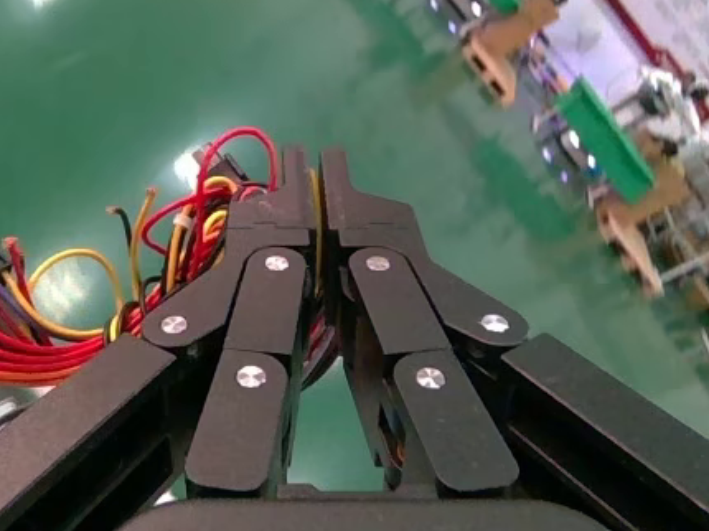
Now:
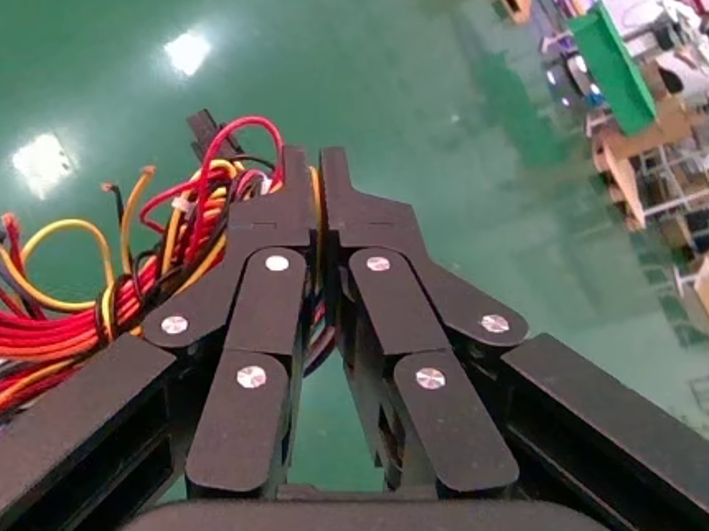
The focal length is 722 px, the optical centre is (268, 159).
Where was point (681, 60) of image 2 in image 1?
[670, 124]
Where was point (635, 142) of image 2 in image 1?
[638, 209]
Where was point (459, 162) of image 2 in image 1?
[463, 242]
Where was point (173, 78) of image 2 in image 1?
[177, 184]
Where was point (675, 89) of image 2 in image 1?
[670, 154]
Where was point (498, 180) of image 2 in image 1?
[511, 260]
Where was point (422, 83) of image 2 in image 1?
[419, 169]
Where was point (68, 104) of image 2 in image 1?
[82, 215]
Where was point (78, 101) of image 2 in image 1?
[91, 211]
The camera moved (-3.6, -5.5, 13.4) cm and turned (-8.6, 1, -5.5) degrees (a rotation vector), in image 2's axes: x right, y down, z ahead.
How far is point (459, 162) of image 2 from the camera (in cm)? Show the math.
In image 1: (463, 242)
Lens distortion: small
Corrected for the turn = (463, 242) rotated by (8.6, -1, 5.5) degrees = (445, 151)
Parallax in x = 445 − 459 = -14 px
Pixels from centre = 445 − 268 = 177 px
Depth = (focal length × move right − pixels from centre × move ahead) ÷ parallax = (722 × (-3.6) − 177 × 13.4) ÷ (-14) = (-2599.2 − 2371.8) ÷ (-14) = -4971 ÷ (-14) = 355.1 cm
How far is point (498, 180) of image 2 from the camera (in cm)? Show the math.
In image 1: (511, 260)
Lens distortion: small
Corrected for the turn = (511, 260) rotated by (8.6, -1, 5.5) degrees = (489, 173)
Parallax in x = 489 − 498 = -9 px, too small to triangulate
Estimated depth ≈ 382.5 cm
